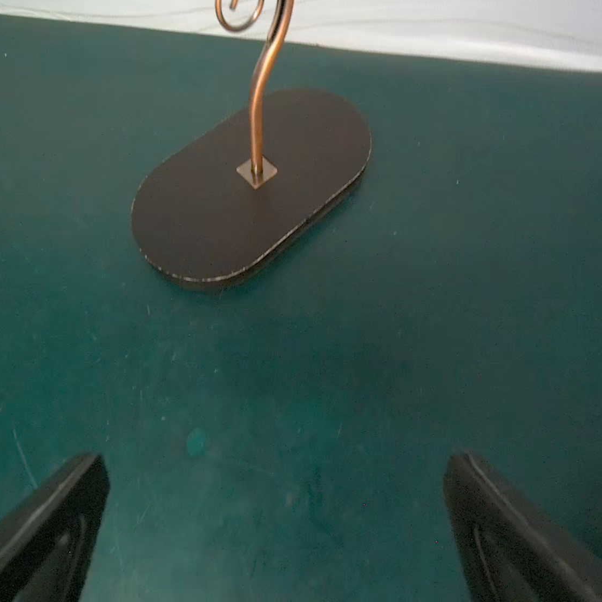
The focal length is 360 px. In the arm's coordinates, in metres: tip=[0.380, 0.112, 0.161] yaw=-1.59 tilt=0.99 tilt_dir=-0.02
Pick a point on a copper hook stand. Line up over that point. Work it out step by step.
Copper hook stand: pixel (249, 195)
Where the gripper would land: (265, 488)
Offset right in the image ≈ -0.017 m
Offset up in the image ≈ 0.199 m
Image right, in the arm's axes = (cos(yaw), sin(yaw)) = (cos(-1.59), sin(-1.59)) = (-0.019, -1.000)
Image up, in the arm's axes = (-sin(yaw), cos(yaw)) = (1.000, -0.019)
Move = offset right × image right + offset up × image up = -0.017 × (-0.019, -1.000) + 0.199 × (1.000, -0.019) = (0.199, 0.013) m
Goal = tip + move = (0.380, 0.112) + (0.199, 0.013) = (0.579, 0.125) m
Distance to move = √(0.199² + 0.013²) = 0.199 m
Lined up to begin with (within 0.02 m)? 0.199 ≥ 0.02, so no
